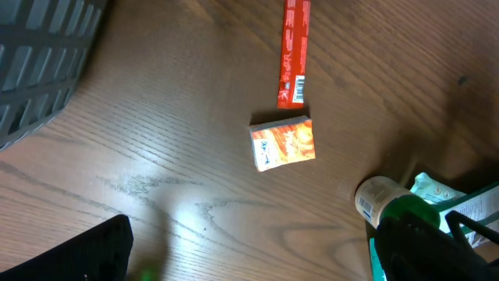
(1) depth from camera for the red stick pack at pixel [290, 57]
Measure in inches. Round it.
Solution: 12in.
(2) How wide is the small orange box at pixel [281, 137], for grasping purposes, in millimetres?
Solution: 52mm.
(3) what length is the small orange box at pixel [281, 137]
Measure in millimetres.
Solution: 73mm.
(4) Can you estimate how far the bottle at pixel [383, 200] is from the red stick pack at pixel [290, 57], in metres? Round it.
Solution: 0.21m.
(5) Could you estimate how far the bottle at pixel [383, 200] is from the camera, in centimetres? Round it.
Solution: 32cm.
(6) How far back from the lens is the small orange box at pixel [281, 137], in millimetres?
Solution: 294mm.
